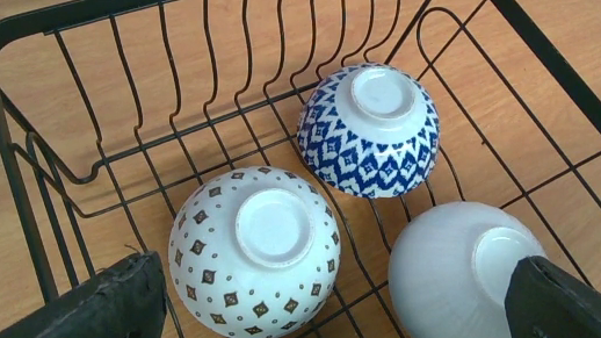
Query: Estimate the left/right move needed to align the gripper with the plain white bowl seen at [456, 256]. Answer in cm.
Result: Right: 7.8 cm
Query: In order to align with the blue-and-white bowl seen at [368, 128], should the arm translate left or right?
Result: Right
Query: What's the approach distance from the fingertips to the plain white bowl seen at [456, 256]? Answer in cm.
Result: 15.9 cm
Query: What forward distance along the gripper's axis separates the fingertips from the blue-and-white bowl seen at [368, 128]? Answer in cm.
Result: 21.6 cm
